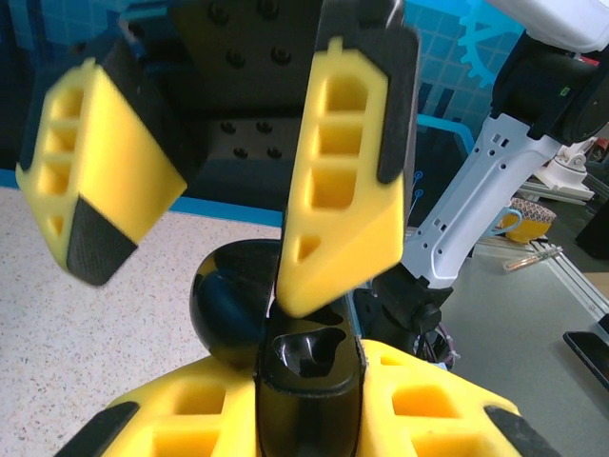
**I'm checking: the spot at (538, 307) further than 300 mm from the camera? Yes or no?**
yes

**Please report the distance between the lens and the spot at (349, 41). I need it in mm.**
88 mm

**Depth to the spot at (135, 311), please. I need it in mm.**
484 mm

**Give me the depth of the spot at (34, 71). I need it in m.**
0.583 m

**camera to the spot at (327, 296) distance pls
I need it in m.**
0.084 m

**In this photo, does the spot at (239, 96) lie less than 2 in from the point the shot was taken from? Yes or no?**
no

